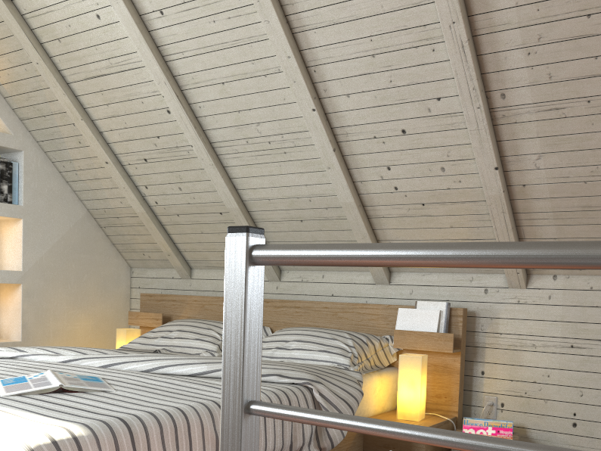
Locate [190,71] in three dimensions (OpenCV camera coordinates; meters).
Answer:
(-0.42, -0.58, 2.68)

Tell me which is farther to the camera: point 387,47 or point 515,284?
point 515,284

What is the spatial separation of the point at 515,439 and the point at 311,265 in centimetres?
199

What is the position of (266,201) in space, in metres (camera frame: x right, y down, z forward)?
(-0.15, -0.10, 2.99)

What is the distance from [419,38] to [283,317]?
4.78 feet

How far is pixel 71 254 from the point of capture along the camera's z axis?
357 centimetres

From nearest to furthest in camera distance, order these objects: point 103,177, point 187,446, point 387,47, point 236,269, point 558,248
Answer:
point 558,248 < point 236,269 < point 187,446 < point 387,47 < point 103,177

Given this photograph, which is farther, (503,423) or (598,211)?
(503,423)

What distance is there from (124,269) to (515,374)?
7.54ft

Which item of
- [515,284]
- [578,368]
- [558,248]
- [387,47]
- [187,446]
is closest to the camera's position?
[558,248]

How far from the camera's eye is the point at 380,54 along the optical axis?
227 cm

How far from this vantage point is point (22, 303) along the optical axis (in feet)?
10.9

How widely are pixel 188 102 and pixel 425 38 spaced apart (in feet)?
3.46

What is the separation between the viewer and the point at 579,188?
88.8 inches

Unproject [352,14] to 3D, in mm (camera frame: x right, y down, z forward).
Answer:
(166, -655, 2221)

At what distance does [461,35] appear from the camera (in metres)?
2.06

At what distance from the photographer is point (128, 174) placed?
10.8 feet

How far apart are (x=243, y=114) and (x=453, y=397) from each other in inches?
55.2

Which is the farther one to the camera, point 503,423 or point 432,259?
point 503,423

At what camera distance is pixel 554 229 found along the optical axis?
2407mm

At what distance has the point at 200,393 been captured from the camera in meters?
1.84

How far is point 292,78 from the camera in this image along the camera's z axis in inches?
95.9

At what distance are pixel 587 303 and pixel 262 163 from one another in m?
1.40
